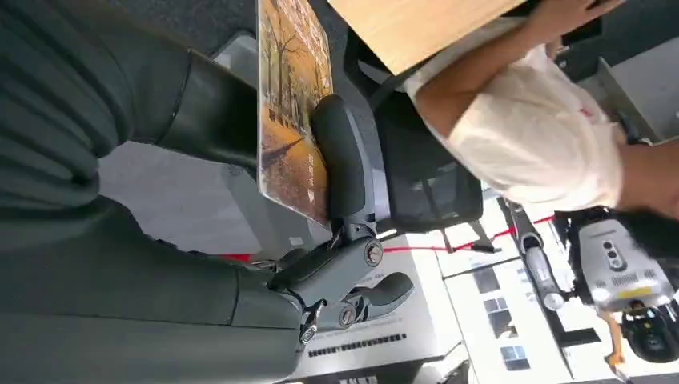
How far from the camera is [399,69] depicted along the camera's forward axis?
620 millimetres

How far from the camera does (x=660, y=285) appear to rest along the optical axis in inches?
54.48

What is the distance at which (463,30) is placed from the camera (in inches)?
22.48

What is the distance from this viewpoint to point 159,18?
1222mm

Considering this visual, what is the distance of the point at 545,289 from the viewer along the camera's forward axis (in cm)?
162.0

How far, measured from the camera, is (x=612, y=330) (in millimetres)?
1467

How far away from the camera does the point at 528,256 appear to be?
1692 millimetres
